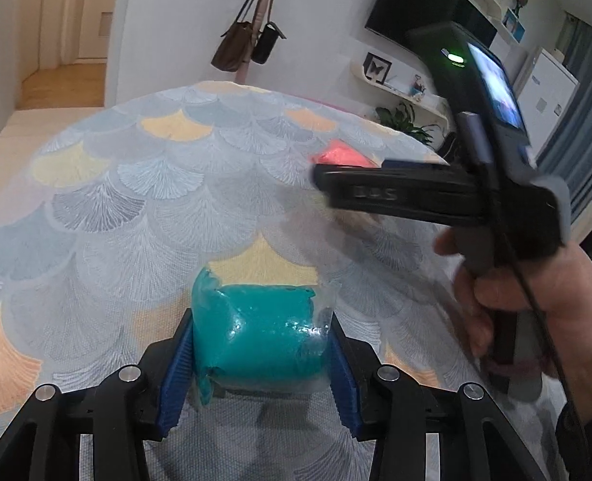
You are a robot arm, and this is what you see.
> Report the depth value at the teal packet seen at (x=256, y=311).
9.5 cm
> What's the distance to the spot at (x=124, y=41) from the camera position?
112.4 cm
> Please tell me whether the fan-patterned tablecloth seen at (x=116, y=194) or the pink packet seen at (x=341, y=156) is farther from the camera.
The pink packet
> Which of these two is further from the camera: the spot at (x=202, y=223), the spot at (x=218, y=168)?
The spot at (x=218, y=168)
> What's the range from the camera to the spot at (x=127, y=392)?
5.9 cm
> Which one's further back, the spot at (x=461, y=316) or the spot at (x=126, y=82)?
The spot at (x=126, y=82)
